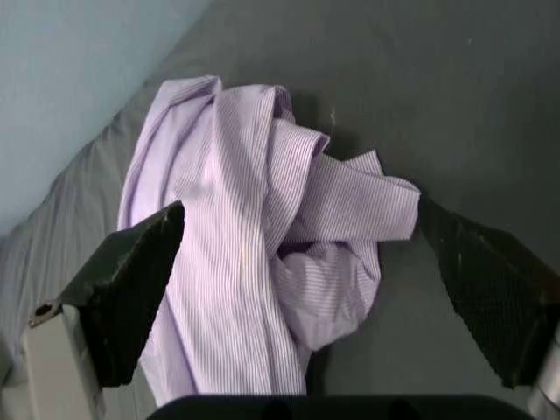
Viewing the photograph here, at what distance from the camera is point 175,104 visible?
28.5 centimetres

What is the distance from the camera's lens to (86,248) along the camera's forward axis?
578 millimetres

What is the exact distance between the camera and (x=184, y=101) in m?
0.286

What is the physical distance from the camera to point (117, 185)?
0.533 meters
